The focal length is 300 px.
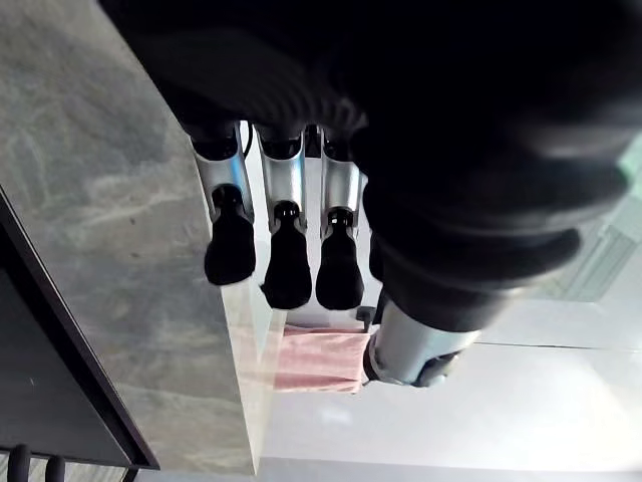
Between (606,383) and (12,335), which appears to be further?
(606,383)

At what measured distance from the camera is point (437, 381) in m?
0.093

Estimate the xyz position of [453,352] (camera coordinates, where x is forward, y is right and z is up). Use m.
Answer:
(0.083, 0.034, -0.027)

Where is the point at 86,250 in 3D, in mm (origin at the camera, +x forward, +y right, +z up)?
(238, -190, 3)

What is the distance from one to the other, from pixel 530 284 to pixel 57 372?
45.0 centimetres

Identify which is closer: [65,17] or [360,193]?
[360,193]

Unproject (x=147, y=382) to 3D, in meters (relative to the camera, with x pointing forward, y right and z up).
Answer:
(0.343, -0.204, -0.145)

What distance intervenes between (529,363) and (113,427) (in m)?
1.278

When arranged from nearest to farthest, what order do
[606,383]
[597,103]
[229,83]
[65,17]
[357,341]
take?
[597,103] < [229,83] < [65,17] < [357,341] < [606,383]

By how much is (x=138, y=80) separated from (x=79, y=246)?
14.2cm

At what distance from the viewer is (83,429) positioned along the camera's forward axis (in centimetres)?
41.1

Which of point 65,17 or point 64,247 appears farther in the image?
point 64,247

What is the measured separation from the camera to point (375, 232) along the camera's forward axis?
0.069m

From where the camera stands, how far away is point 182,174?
0.664ft

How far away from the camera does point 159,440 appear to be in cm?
42.8

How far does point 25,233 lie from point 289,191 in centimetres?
23.8

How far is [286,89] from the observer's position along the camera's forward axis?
2.45 inches

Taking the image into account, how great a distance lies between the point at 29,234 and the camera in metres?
0.229

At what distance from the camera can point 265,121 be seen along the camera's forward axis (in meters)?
0.073

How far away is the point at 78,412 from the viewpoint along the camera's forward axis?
0.384 meters

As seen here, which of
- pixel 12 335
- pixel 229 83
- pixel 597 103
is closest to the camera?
pixel 597 103

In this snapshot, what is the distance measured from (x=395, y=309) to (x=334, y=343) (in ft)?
3.073

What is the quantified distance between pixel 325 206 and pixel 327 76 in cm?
6.8
